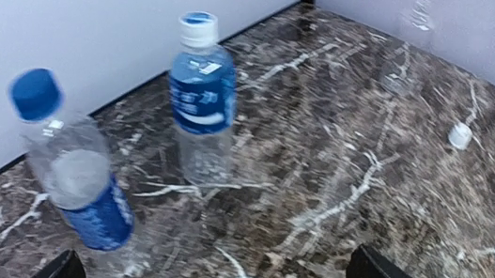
Q: Measuring horizontal pixel position from the image's left edge, is the blue-labelled bottle at column 202, row 73 nearer to that edge than the blue cap at column 35, row 92?
A: no
Q: To bring the blue-labelled bottle at column 202, row 73 toward the blue cap at column 35, row 92, should the gripper drag it leftward in the image?
A: yes
